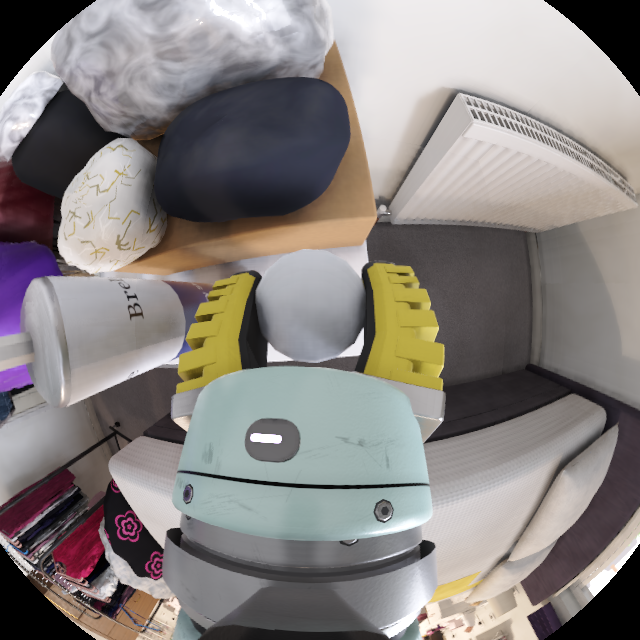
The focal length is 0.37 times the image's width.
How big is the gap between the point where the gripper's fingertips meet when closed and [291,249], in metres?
0.147

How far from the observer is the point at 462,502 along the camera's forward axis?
16.10 inches

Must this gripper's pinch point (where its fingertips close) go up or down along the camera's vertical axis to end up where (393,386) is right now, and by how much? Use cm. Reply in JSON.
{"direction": "down", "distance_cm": 2.5}

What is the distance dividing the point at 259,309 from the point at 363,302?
0.153 ft

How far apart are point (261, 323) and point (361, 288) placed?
4.7 cm

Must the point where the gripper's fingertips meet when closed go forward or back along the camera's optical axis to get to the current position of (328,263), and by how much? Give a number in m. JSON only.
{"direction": "back", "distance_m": 0.018}

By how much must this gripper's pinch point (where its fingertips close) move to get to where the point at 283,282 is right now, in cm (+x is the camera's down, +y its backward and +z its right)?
(-0.8, 1.6, -1.3)

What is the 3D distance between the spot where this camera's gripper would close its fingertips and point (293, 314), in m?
0.018

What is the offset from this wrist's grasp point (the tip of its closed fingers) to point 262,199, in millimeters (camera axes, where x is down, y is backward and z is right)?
(-59, 0, -29)

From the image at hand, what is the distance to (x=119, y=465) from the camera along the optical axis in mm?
512

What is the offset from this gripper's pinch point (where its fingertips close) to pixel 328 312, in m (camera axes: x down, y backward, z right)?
(0.006, 0.016, 0.007)

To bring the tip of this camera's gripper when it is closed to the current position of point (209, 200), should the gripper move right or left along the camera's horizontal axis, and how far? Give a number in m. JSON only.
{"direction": "left", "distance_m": 0.060}

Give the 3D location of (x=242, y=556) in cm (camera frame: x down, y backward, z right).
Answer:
(3.8, -2.2, -1.2)

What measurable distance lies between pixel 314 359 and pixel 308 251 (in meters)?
0.048

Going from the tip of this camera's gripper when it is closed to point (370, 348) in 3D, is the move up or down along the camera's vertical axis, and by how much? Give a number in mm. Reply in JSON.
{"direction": "down", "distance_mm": 18}

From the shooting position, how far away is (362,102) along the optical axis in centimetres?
28.8

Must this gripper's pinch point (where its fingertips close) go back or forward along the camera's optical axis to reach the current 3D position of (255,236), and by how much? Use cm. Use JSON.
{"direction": "forward", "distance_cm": 6.0}

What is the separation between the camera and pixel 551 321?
86.4cm

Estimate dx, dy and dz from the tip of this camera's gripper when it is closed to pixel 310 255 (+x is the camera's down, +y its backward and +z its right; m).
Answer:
(-0.019, 0.018, -0.001)

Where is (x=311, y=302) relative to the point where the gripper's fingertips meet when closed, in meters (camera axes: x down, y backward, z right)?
(0.001, 0.016, 0.000)
